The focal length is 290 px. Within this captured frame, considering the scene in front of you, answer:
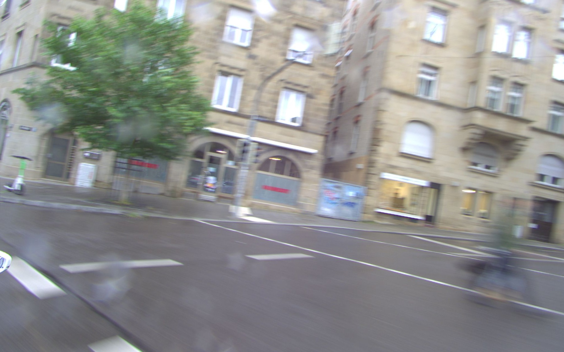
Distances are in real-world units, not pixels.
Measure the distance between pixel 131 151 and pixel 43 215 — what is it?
121 inches

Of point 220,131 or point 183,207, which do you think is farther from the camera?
point 220,131

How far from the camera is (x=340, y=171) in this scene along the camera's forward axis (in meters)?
21.4

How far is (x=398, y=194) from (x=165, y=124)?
18.9 m

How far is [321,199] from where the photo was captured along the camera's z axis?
53.7 ft

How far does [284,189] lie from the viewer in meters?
16.2

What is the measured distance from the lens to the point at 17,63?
14670 mm

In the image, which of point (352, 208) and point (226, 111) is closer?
point (226, 111)

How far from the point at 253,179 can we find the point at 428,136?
35.8 ft

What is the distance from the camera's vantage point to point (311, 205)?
53.1ft

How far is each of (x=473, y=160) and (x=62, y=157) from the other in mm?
23150

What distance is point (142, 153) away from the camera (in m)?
9.72

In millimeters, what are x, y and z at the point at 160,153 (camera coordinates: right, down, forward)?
(-4010, -950, 9451)

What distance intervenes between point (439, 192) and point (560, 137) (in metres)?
9.25

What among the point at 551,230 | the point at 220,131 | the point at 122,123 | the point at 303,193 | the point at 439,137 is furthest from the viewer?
the point at 551,230

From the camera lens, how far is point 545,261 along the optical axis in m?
9.58

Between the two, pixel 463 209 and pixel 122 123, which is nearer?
pixel 122 123

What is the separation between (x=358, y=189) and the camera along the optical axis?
16722mm

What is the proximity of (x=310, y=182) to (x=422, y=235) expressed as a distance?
6141mm

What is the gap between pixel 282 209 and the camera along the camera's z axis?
15920 mm

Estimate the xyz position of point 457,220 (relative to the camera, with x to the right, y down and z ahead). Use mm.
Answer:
(10707, 2153, 17778)

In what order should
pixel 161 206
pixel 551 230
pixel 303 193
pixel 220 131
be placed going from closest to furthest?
pixel 161 206, pixel 220 131, pixel 303 193, pixel 551 230

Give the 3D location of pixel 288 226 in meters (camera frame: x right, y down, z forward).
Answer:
(0.18, 1.60, 11.30)
